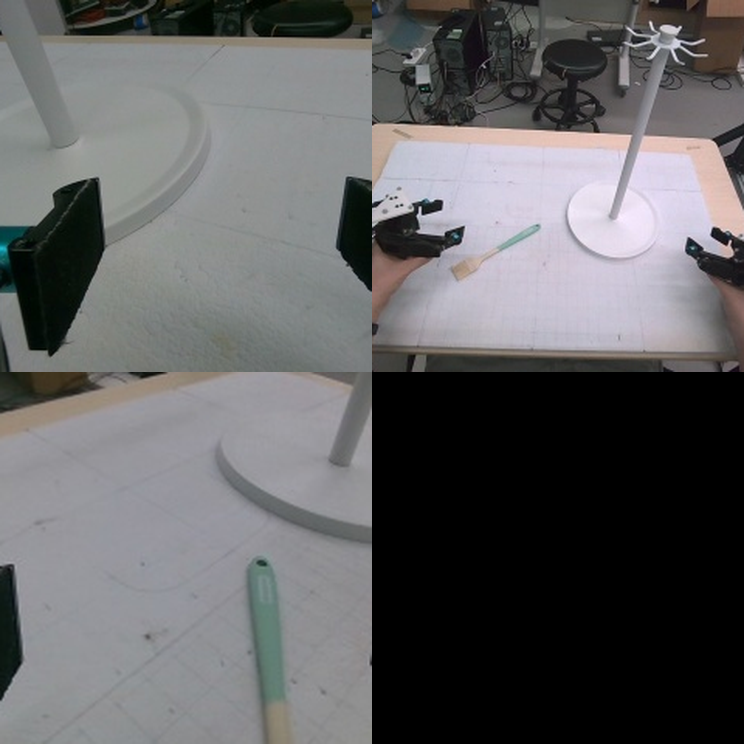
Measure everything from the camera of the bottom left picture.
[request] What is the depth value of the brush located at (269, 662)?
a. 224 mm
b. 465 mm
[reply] a
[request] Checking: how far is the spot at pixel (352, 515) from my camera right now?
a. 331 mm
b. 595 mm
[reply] a
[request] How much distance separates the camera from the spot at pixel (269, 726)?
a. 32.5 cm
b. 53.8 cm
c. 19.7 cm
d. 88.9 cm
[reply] c
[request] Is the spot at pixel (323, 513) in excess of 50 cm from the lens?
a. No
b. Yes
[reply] a
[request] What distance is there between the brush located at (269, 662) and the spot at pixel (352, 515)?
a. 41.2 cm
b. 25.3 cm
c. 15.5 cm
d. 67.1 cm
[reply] c
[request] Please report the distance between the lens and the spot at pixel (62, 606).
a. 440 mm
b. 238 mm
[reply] b
